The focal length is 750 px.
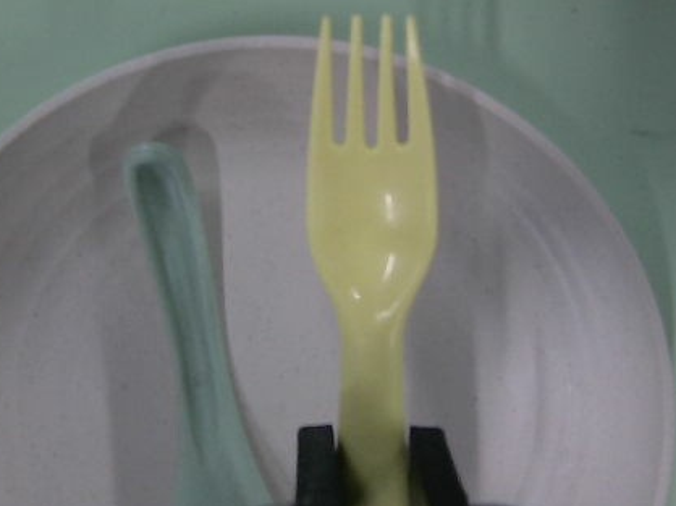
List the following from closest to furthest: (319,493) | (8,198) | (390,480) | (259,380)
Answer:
1. (319,493)
2. (390,480)
3. (8,198)
4. (259,380)

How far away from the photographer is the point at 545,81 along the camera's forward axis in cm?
20.2

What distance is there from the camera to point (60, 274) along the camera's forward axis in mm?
198

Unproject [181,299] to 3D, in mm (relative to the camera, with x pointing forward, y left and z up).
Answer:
(200, 42, -12)

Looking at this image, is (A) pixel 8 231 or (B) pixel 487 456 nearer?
(A) pixel 8 231

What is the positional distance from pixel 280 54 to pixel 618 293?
0.105 meters

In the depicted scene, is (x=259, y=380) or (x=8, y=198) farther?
(x=259, y=380)

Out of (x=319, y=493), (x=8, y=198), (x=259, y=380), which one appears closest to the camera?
(x=319, y=493)

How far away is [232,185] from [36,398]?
0.260ft

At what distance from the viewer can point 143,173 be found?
0.185 metres

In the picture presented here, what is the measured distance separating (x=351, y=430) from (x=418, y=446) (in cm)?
1.3

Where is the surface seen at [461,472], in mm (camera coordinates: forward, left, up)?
(217, -35, -62)

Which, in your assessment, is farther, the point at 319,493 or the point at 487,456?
the point at 487,456

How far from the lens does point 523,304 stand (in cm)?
20.8

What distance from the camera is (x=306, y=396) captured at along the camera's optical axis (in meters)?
0.210

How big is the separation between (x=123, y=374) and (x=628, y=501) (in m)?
0.138

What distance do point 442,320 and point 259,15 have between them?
96 millimetres

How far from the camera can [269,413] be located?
21.0 centimetres

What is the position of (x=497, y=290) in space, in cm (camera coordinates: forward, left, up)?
(20.7, -4.3, -1.0)

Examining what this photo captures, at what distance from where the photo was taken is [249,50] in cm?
17.3

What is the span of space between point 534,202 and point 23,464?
0.506 ft

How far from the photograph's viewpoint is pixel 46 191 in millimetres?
188

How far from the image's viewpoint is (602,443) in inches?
8.26
